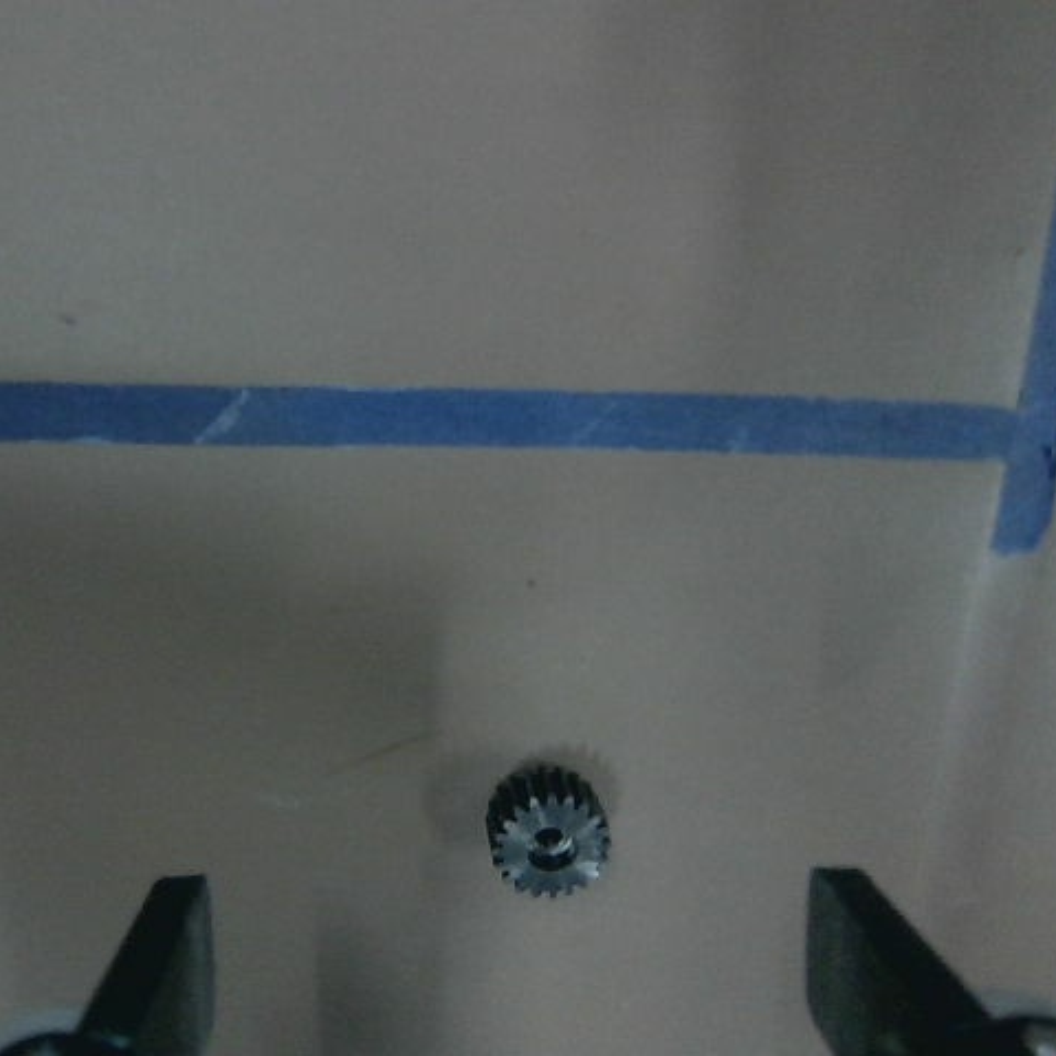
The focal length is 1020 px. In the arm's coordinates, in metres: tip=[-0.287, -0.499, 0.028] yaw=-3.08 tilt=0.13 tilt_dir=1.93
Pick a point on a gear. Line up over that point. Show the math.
Gear: pixel (546, 826)
Going straight down, the gripper lands at: (487, 811)
Error right in the image ~ 0.010 m
Error up in the image ~ -0.002 m
Image right, in the arm's axes = (cos(yaw), sin(yaw)) = (cos(-3.08), sin(-3.08)) = (-0.998, -0.062)
Image up, in the arm's axes = (-sin(yaw), cos(yaw)) = (0.062, -0.998)
Move = error right * image right + error up * image up = 0.010 * (-0.998, -0.062) + (-0.002) * (0.062, -0.998) = (-0.010, 0.001) m
New position = tip + move = (-0.287, -0.499) + (-0.010, 0.001) = (-0.297, -0.498) m
Distance to move = sqrt((-0.010)**2 + 0.001**2) = 0.010 m
Already lined up (within 0.02 m)? 0.010 < 0.02, so yes
